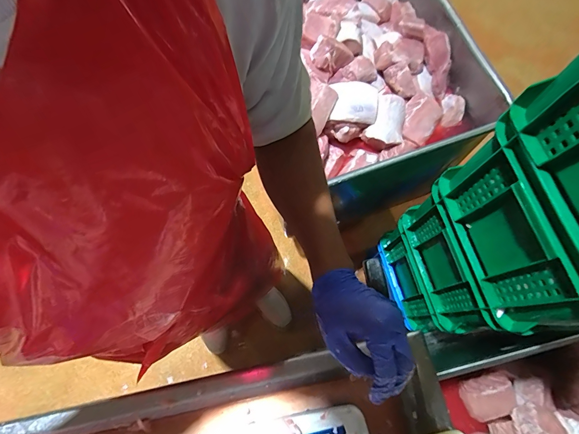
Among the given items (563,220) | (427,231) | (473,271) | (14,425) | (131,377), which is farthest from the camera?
(131,377)

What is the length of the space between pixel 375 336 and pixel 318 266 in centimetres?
10.5

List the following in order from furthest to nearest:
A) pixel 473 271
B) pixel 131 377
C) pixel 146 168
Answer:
pixel 131 377 → pixel 473 271 → pixel 146 168

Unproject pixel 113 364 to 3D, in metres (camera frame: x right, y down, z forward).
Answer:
(-0.704, 0.590, 1.314)

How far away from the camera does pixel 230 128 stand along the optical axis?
0.21 metres

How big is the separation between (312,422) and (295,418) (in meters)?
0.03

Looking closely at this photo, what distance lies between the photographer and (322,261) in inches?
15.34

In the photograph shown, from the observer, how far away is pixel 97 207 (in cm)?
18.2

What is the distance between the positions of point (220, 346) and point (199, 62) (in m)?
1.35

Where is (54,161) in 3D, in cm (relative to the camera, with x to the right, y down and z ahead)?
(-11.3, -2.7, 15.7)

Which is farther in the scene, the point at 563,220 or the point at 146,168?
the point at 563,220

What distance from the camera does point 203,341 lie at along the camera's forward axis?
1.34 metres

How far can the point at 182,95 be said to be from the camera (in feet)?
0.56

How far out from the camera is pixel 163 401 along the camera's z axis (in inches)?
19.84

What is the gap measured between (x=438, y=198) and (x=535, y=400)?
0.83m

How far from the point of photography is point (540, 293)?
0.54 metres

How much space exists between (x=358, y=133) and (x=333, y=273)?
68.2 cm

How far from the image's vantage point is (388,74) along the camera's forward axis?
99.0cm

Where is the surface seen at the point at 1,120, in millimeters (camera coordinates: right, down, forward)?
(-121, -41, 138)

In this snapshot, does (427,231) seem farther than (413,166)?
No

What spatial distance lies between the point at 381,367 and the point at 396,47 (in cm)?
92.3

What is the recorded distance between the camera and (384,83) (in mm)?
1017

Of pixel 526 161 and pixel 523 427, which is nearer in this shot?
pixel 526 161
